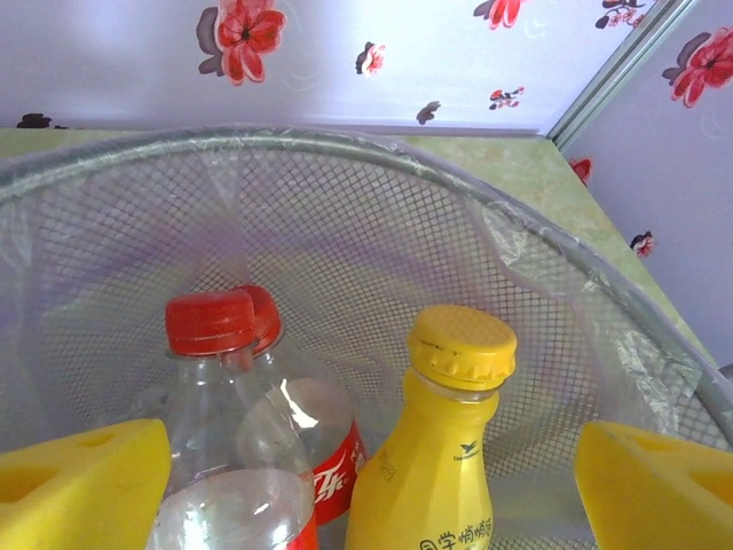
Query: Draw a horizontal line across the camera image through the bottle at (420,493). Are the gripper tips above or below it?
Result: above
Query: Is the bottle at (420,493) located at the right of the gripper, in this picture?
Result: yes
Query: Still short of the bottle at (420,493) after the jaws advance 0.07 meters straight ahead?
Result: no
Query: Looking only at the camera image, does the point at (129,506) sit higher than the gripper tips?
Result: no
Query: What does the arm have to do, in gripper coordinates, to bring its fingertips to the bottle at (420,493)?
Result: right by 0.021 meters, down by 0.099 meters, forward by 0.051 meters
